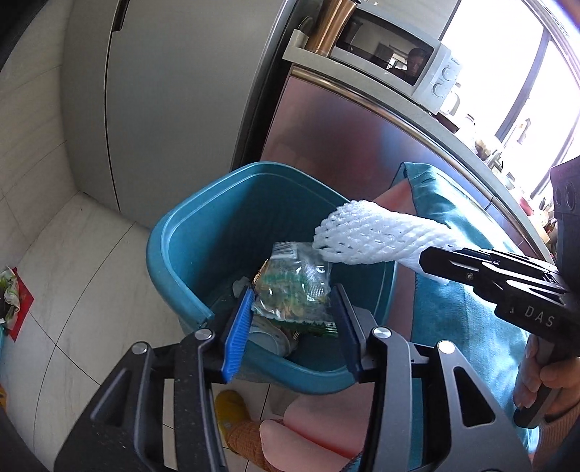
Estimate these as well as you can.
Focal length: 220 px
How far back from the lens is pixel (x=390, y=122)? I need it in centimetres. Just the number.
46.2
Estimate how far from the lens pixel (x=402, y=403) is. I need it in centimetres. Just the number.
4.4
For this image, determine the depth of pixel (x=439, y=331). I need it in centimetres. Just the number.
11.8
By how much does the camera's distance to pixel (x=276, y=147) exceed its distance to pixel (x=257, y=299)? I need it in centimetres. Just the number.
46.5
